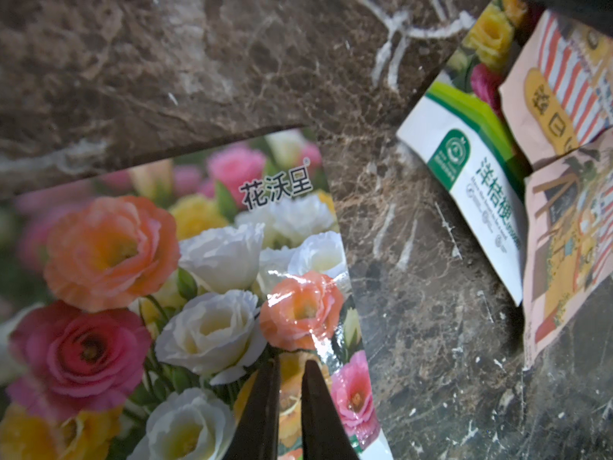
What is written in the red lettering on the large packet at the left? The lettering on that packet is black, not red, and it reads 花沃里 or something close to it.
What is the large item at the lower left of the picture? It is a glossy packet printed with a photo of colourful flowers.
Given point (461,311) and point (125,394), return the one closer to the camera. point (125,394)
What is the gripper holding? Nothing that can be seen.
